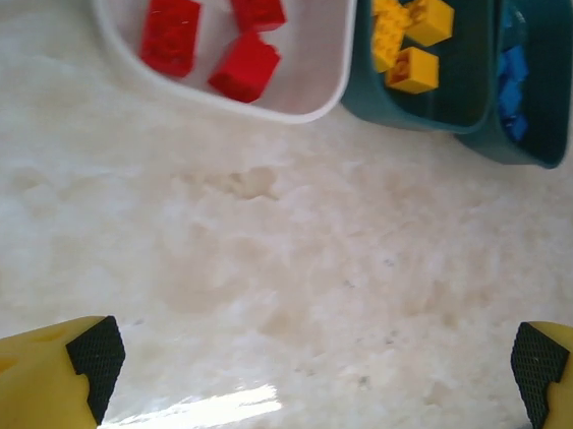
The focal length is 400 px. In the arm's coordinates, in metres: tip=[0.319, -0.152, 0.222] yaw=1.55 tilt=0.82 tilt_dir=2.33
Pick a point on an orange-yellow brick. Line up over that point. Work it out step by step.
Orange-yellow brick: pixel (392, 22)
Going straight down, the gripper lands at: (124, 266)
Offset right in the image ~ 0.217 m
Offset up in the image ~ 0.220 m
Image right, in the arm's axes = (cos(yaw), sin(yaw)) = (cos(1.55), sin(1.55)) = (0.021, 1.000)
Image up, in the arm's axes = (-sin(yaw), cos(yaw)) = (-1.000, 0.021)
Move = offset right * image right + offset up * image up = 0.217 * (0.021, 1.000) + 0.220 * (-1.000, 0.021) = (-0.215, 0.222) m
Target = tip + move = (0.319, -0.152) + (-0.215, 0.222) = (0.104, 0.070) m
Length of the move = sqrt((-0.215)**2 + 0.222**2) = 0.309 m
Lined up already (within 0.02 m)? 0.309 >= 0.02, so no
